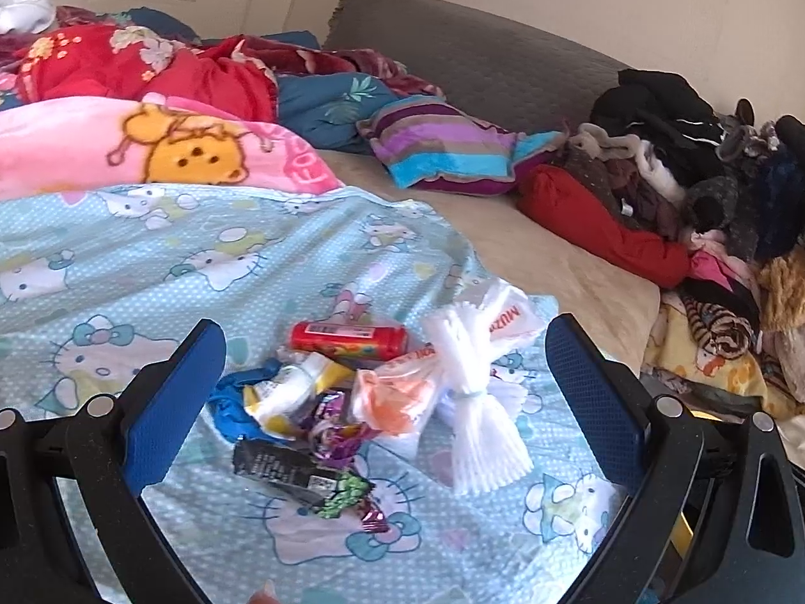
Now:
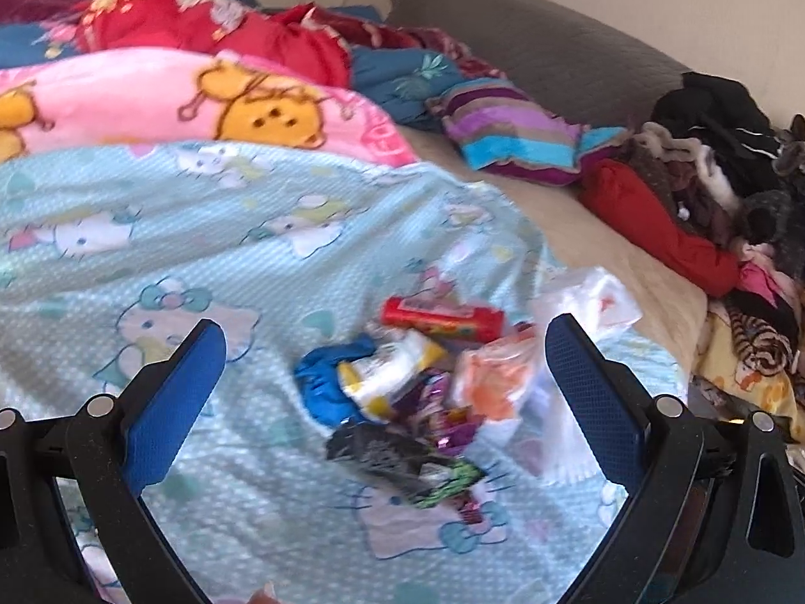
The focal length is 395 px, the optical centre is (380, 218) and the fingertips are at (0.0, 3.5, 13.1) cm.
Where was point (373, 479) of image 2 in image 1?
[277, 491]
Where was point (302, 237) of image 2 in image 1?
[220, 271]
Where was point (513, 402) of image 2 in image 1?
[413, 416]
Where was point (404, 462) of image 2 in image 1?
[291, 474]
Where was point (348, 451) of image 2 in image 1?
[245, 465]
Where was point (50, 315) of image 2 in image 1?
out of view
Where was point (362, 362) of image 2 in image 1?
[261, 385]
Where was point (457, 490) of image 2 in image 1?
[352, 501]
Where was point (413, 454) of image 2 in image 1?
[299, 467]
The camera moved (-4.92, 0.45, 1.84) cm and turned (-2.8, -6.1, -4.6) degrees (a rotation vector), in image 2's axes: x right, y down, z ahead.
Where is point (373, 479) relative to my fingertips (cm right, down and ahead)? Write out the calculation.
In image 1: (277, 491)
Lens distortion: too large to triangulate
Depth by eye ≈ 19.2 cm
Right of the camera ≈ -0.4 cm
Down from the camera ≈ 15.1 cm
Offset = (right, down, depth) - fingertips = (-0.4, 15.1, 19.2) - (0.0, 3.5, 13.1) = (-0.4, 11.6, 6.1) cm
Between the fingers? no
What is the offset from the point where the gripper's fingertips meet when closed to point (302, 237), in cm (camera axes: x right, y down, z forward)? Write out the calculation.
In image 1: (220, 271)
Lens distortion: too large to triangulate
Depth by eye ≈ 35.1 cm
Right of the camera = (x - centre x) · depth / focal length = (302 - 380) · 35.1 / 395 = -6.9 cm
Down from the camera = (y - centre y) · depth / focal length = (237 - 218) · 35.1 / 395 = 1.7 cm
Offset = (right, down, depth) - fingertips = (-6.9, 1.7, 35.1) - (0.0, 3.5, 13.1) = (-6.9, -1.8, 22.0) cm
Between the fingers? no
